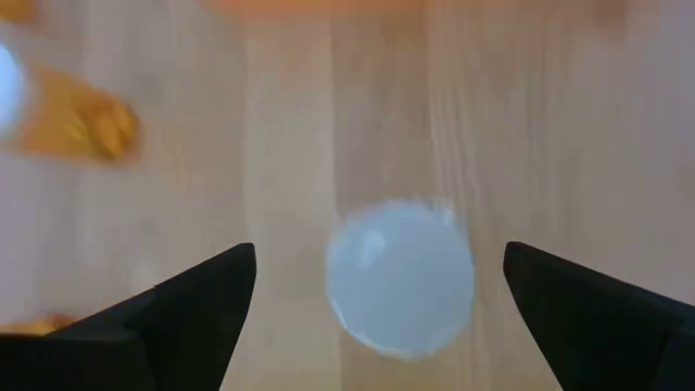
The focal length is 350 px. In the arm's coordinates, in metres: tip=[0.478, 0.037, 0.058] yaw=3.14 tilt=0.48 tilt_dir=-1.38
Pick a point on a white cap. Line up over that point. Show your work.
White cap: pixel (401, 276)
Where the gripper would land: (383, 260)
Gap right in the picture ≈ 0.005 m
Gap up in the picture ≈ -0.004 m
Picture right, in the arm's axes = (cos(yaw), sin(yaw)) = (cos(3.14), sin(3.14)) = (-1.000, 0.002)
Picture up, in the arm's axes = (-sin(yaw), cos(yaw)) = (-0.002, -1.000)
Move = gap right × picture right + gap up × picture up = 0.005 × (-1.000, 0.002) + (-0.004) × (-0.002, -1.000) = (-0.005, 0.004) m
Target = tip + move = (0.478, 0.037) + (-0.005, 0.004) = (0.473, 0.041) m
Length of the move = √((-0.005)² + 0.004²) = 0.006 m
Lined up before moving (within 0.02 m)? 0.006 < 0.02, so yes
